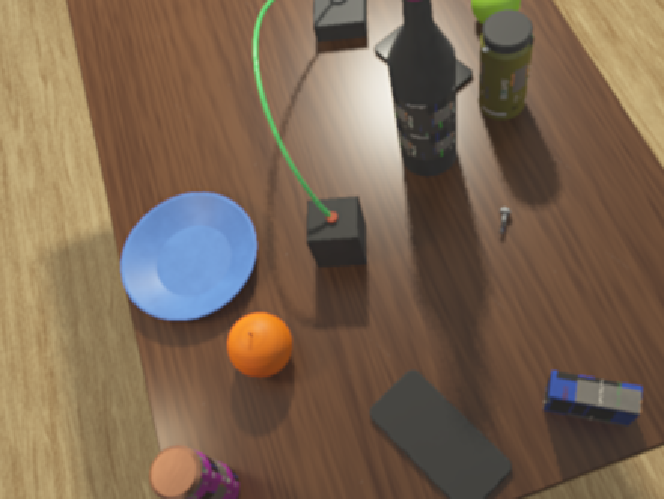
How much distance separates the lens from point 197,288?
2.923ft

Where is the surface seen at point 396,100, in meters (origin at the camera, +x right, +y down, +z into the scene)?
(0.074, -0.171, 0.792)

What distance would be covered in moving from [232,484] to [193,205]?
1.227ft

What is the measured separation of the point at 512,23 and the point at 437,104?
0.14 meters

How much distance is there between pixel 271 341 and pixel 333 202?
0.596 feet

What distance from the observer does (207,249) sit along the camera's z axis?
2.999 ft

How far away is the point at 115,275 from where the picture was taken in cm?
204.5

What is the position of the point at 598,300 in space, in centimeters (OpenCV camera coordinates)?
(31.3, 6.0, 79.6)

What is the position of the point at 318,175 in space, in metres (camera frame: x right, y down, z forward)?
(-0.018, -0.100, 0.939)

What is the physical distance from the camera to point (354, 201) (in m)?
0.82

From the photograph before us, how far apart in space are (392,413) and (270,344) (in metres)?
0.16

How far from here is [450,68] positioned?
2.444 feet

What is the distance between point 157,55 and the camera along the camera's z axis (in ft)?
3.57

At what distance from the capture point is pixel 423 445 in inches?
29.59

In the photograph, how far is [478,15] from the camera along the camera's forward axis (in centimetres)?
97.2

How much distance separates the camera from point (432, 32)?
711mm
